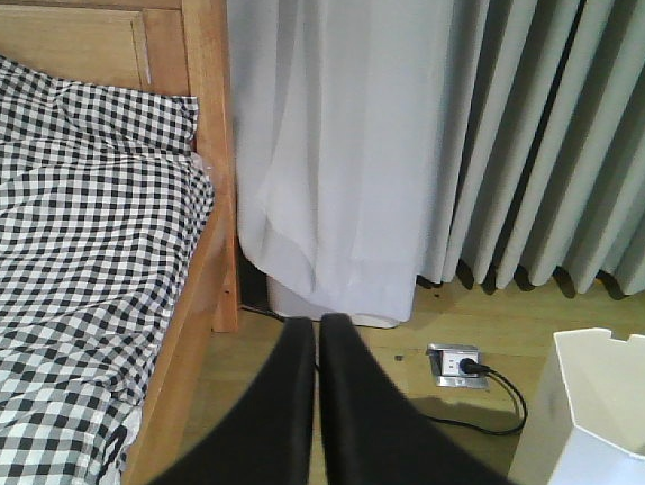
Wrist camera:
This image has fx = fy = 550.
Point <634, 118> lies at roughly 4.1 feet from the camera.
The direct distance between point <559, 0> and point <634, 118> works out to 1.2 feet.
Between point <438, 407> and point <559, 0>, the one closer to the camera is point <559, 0>.
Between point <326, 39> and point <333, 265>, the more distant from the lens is point <333, 265>.
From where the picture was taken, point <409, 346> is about 4.5 feet away.
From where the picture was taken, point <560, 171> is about 4.4 feet away.
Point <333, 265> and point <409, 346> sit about 1.0 feet from each other.
